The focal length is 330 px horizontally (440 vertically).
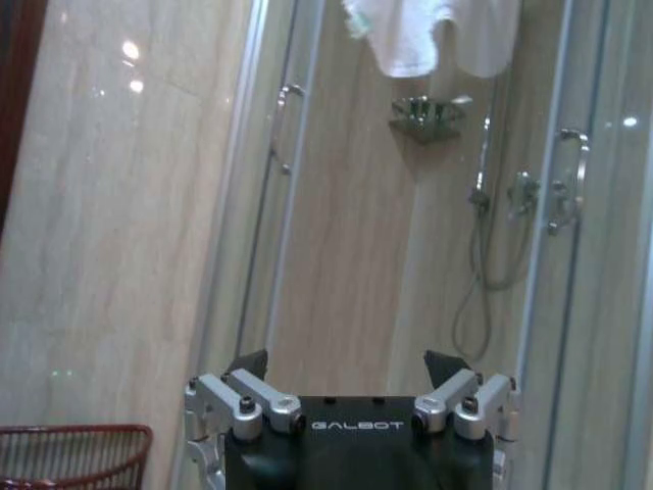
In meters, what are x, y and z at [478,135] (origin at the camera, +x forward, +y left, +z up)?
(1.302, -0.582, 0.340)

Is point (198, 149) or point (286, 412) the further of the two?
point (198, 149)

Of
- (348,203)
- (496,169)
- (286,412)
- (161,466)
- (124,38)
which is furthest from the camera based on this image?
(348,203)

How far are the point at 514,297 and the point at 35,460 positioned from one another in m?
1.438

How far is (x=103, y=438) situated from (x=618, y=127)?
1598 millimetres

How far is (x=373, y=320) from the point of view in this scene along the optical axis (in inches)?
56.94

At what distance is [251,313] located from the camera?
0.769 m

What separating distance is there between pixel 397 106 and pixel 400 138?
10.3 cm

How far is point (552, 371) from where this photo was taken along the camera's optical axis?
0.601m

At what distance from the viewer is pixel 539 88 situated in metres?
1.121

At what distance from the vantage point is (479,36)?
0.542 m

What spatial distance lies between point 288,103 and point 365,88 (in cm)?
73.0

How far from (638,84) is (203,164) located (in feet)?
4.091

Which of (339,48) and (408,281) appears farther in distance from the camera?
(408,281)

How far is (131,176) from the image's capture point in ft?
3.200

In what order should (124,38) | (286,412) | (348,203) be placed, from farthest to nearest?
1. (348,203)
2. (124,38)
3. (286,412)

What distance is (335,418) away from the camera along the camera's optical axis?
137 mm

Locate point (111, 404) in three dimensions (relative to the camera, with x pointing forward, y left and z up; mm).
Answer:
(982, 649, -344)

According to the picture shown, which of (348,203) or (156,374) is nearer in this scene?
(156,374)

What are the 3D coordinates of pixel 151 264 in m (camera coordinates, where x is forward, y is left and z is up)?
(1.013, 0.546, -0.033)

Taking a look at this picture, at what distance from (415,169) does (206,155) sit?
0.916 meters

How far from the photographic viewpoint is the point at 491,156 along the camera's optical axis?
1.206m

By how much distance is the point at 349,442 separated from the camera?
12.7 centimetres
